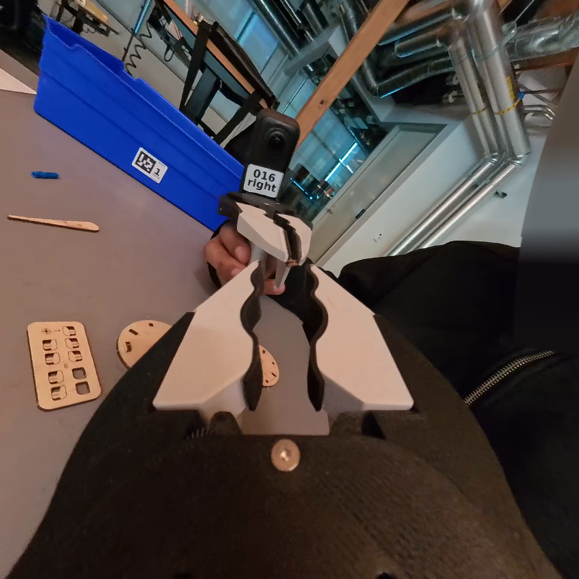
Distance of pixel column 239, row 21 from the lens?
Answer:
Approximately 4.75 metres.
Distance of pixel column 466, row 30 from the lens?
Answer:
Approximately 1.86 metres.
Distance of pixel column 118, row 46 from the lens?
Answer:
Approximately 4.05 metres.
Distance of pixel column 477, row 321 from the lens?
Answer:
Approximately 0.26 metres.
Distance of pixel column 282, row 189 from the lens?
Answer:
Approximately 4.65 metres.
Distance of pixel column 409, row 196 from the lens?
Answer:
Approximately 2.90 metres.
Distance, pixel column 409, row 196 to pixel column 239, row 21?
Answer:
About 5.12 metres, straight-line.
